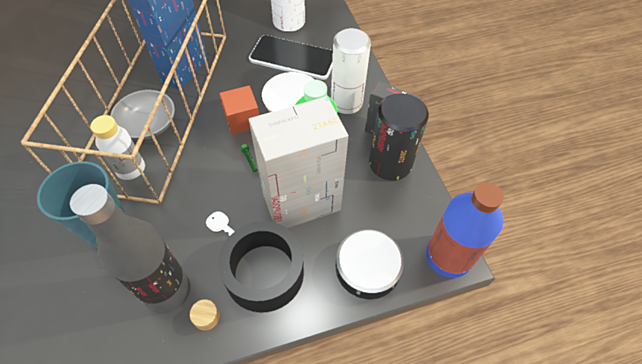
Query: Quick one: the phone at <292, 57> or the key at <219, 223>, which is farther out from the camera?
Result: the phone
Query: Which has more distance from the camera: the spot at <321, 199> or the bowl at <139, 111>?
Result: the bowl at <139, 111>
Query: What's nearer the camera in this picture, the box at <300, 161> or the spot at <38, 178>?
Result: the box at <300, 161>
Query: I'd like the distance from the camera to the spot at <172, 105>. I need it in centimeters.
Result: approx. 70 centimeters
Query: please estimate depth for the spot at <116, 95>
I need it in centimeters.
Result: approx. 74 centimeters
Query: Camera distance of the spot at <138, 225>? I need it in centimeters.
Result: approx. 43 centimeters
